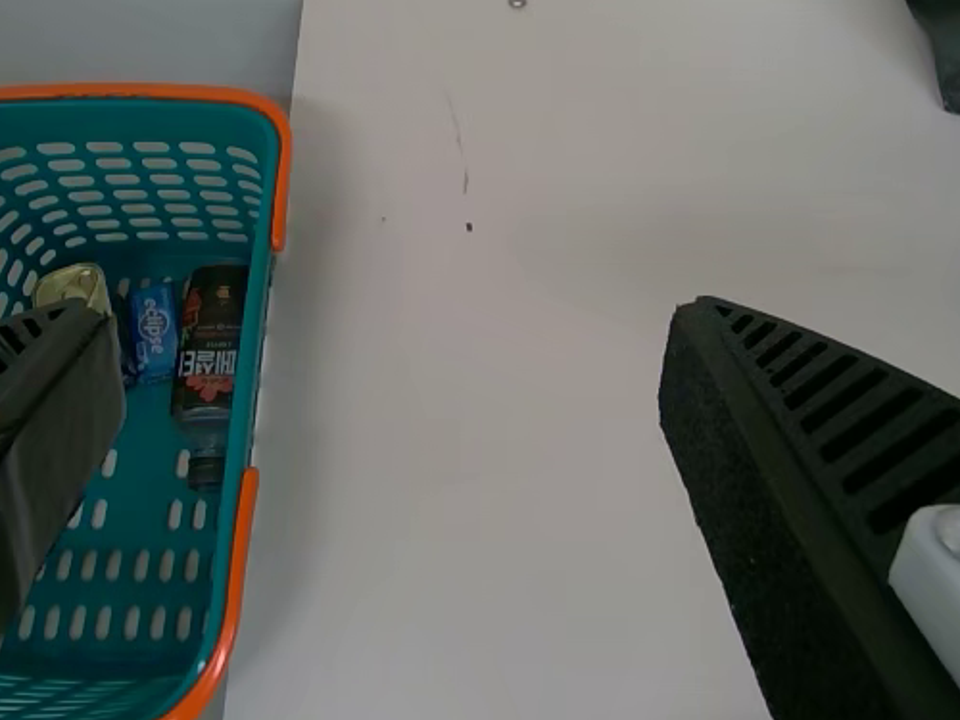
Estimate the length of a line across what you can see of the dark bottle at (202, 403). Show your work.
Physical size ≈ 16.3 cm
Edges: (193, 486), (218, 265)
Size in pixels = √((218 - 193)² + (486 - 265)²) = 222 px
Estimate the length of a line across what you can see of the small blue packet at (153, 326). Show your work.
Physical size ≈ 7.8 cm
Edges: (151, 287), (157, 381)
Size in pixels = √((157 - 151)² + (381 - 287)²) = 94 px
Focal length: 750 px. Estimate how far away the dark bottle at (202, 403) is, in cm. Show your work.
Distance from the camera = focal length · physical size / size in pixels = 750 · 16.3 / 222 = 55.1 cm
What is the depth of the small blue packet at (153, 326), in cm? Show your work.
Distance from the camera = focal length · physical size / size in pixels = 750 · 7.8 / 94 = 62.2 cm
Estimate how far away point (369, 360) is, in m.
0.463
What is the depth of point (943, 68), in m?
0.555
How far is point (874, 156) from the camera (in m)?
0.534
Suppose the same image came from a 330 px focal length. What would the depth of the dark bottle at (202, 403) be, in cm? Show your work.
Distance from the camera = focal length · physical size / size in pixels = 330 · 16.3 / 222 = 24.2 cm
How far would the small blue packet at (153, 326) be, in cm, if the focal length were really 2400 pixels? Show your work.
Distance from the camera = focal length · physical size / size in pixels = 2400 · 7.8 / 94 = 199.1 cm
